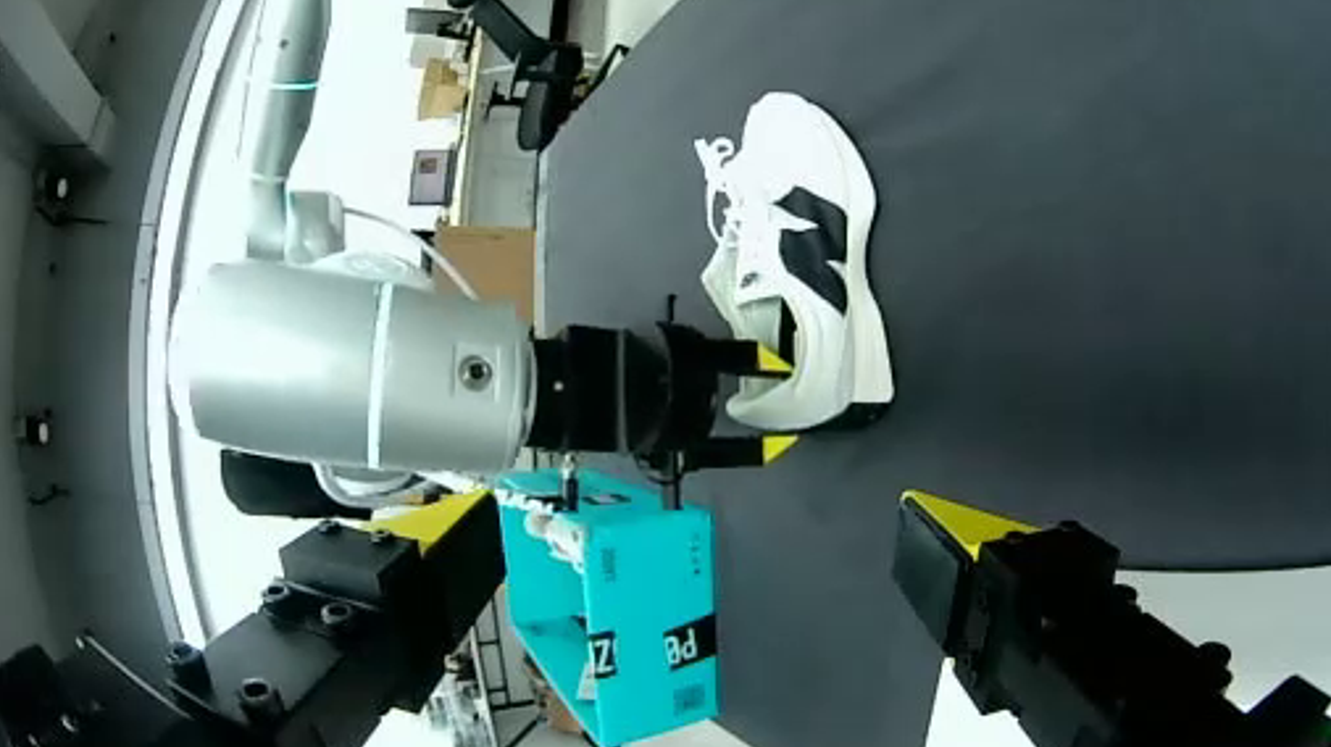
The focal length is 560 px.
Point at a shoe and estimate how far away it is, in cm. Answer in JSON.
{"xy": [785, 280], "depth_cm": 38.7}
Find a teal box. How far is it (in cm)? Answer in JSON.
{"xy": [632, 619], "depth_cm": 51.4}
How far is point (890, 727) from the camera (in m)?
0.35
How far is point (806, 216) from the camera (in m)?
0.41
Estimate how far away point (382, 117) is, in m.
3.07
